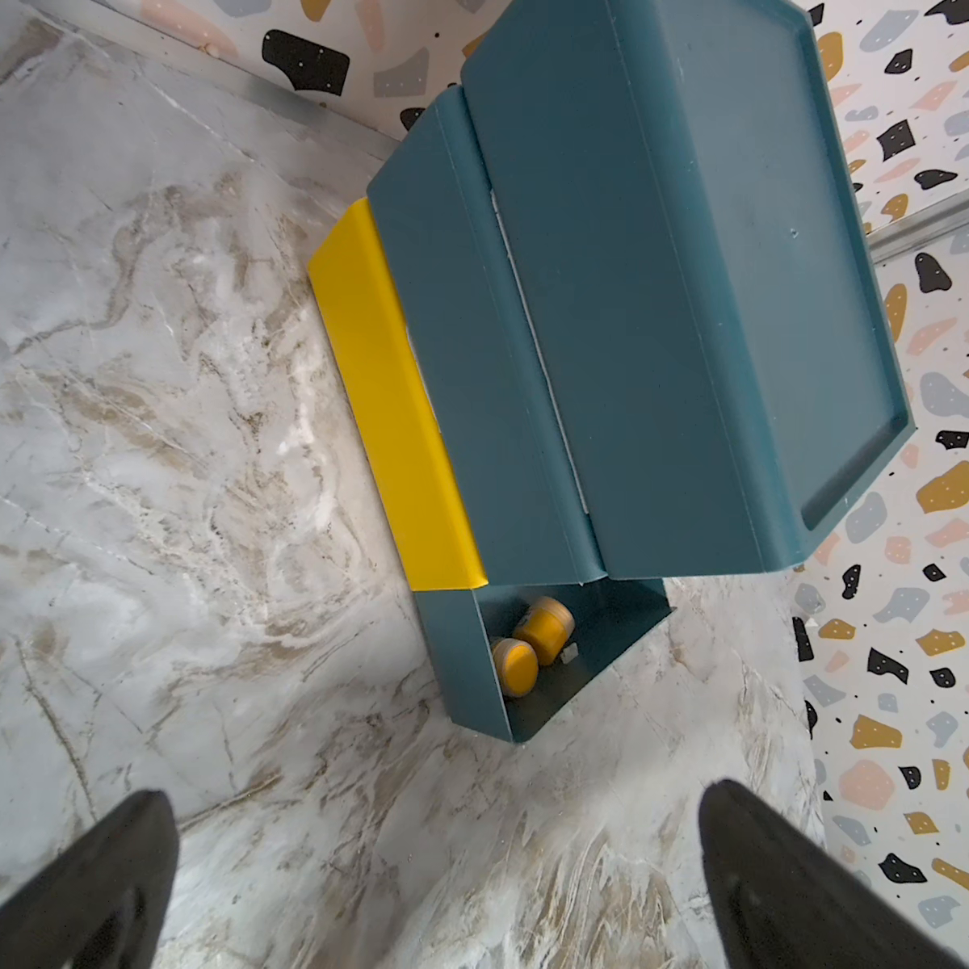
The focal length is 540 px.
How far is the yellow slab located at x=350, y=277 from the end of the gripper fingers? roughly 267 mm
